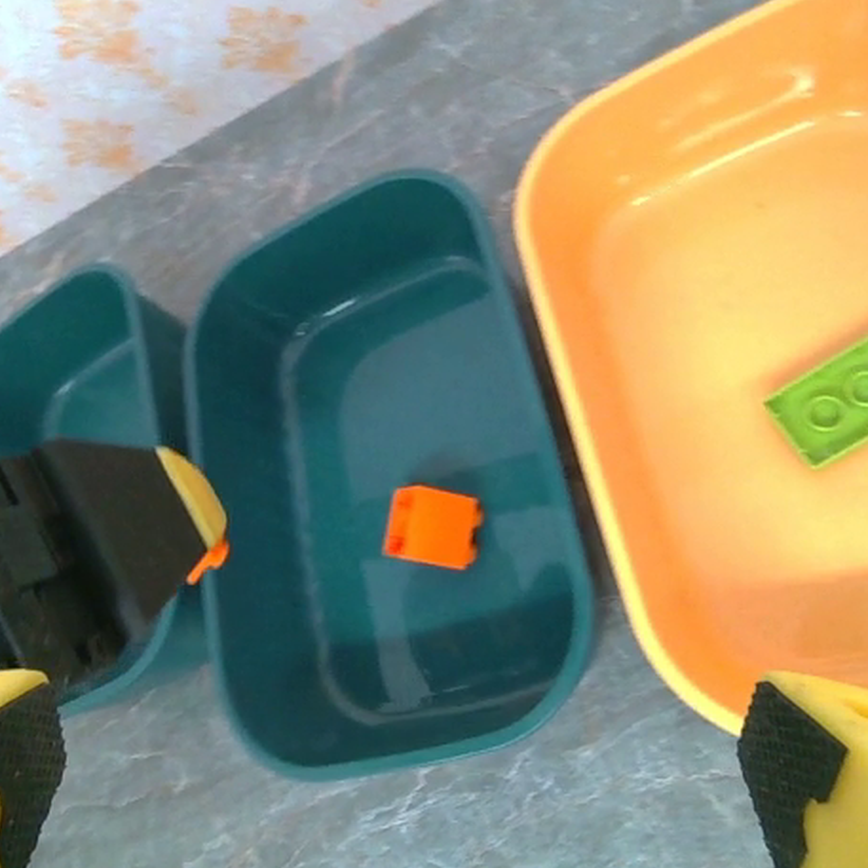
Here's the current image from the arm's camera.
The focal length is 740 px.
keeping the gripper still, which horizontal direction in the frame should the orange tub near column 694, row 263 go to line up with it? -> left
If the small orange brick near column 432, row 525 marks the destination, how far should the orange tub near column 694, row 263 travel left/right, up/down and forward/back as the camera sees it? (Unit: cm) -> left: 11.2, down: 11.2, forward: 0.4
